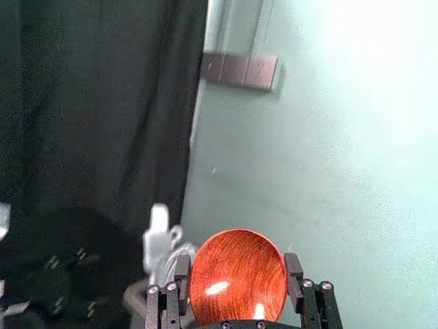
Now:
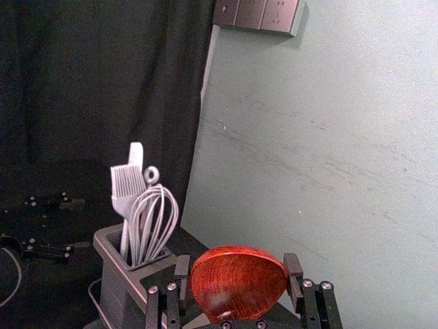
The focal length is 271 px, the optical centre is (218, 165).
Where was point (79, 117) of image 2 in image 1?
[75, 167]
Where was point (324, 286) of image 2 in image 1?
on the gripper
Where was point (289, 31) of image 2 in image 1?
[269, 88]
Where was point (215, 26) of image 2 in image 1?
[201, 79]
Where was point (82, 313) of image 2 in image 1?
out of view
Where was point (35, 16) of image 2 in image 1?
[40, 78]
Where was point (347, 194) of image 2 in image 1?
[331, 229]
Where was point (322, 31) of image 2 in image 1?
[298, 88]
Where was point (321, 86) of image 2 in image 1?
[300, 133]
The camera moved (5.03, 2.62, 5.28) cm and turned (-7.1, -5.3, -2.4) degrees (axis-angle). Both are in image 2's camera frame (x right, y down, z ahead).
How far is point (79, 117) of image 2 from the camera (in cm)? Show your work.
Match in image 1: (75, 167)
Lens distortion: small
With the camera's turn undone = (75, 167) rotated by (7.1, 5.3, 2.4) degrees = (105, 129)
Disparity in x = 105 - 79 = 26 px
Pixels from centre = 105 - 218 = -113 px
Depth = (focal length * move right - pixels from centre * move ahead) / disparity = (271 * 5.03 - (-113) * 5.28) / 26 = (1363.13 - (-596.64)) / 26 = 1959.77 / 26 = 75.4 cm
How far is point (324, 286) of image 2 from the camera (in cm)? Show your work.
Match in image 1: it moves with the camera, so can't triangulate
Estimated depth ≈ 12.5 cm
